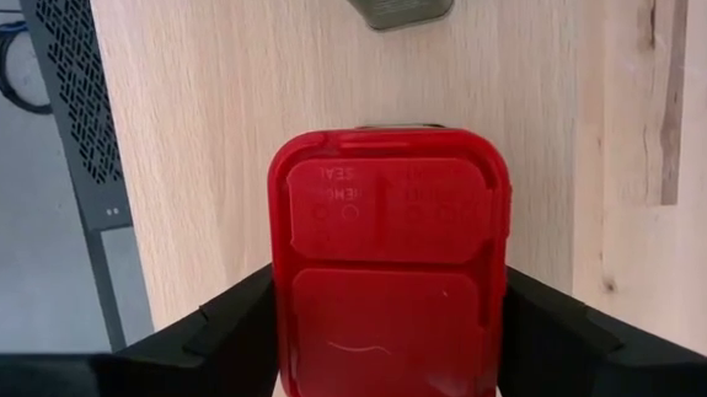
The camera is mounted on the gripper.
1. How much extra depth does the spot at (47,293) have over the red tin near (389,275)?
My estimate is 1.32 m.
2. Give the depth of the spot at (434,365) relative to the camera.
Roughly 0.08 m from the viewpoint.
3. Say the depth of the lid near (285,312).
0.08 m, roughly.
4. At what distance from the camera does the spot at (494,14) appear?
Estimated at 0.14 m.
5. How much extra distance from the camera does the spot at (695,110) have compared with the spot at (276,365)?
About 0.17 m.
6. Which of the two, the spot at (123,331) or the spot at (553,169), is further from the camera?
The spot at (123,331) is deeper.
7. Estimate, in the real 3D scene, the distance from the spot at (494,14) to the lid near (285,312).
Just about 0.12 m.
